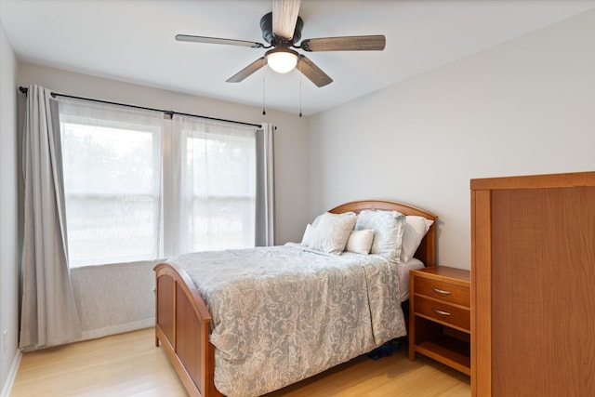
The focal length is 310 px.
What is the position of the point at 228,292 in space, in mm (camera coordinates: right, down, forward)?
(-406, 550, 1802)

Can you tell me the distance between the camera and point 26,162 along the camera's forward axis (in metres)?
2.67

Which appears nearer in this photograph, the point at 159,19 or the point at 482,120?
the point at 159,19

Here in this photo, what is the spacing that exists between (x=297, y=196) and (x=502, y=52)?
2.83 meters

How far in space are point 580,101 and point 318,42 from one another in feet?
5.91

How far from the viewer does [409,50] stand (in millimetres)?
2561

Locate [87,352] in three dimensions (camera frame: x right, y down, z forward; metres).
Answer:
(-1.84, 1.36, 2.71)

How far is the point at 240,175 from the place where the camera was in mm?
3875

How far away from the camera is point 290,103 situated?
3.95 m

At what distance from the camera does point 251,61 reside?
2.76 meters

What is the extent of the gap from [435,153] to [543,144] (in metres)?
0.84

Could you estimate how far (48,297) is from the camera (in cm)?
269

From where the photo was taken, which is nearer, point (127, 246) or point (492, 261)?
point (492, 261)

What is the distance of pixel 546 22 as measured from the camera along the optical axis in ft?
7.15

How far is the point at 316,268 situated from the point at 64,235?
7.62 feet

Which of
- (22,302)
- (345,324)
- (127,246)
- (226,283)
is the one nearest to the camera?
(226,283)

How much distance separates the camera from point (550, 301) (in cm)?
77

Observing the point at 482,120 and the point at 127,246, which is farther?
the point at 127,246

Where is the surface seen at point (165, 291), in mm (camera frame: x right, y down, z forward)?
(-1105, 776, 2566)

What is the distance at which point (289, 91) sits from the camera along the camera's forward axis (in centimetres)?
350

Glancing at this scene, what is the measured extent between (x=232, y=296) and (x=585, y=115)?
256 cm

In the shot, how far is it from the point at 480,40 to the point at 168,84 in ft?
9.61

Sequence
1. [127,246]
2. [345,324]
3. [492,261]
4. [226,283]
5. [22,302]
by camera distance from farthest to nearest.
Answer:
[127,246] → [22,302] → [345,324] → [226,283] → [492,261]
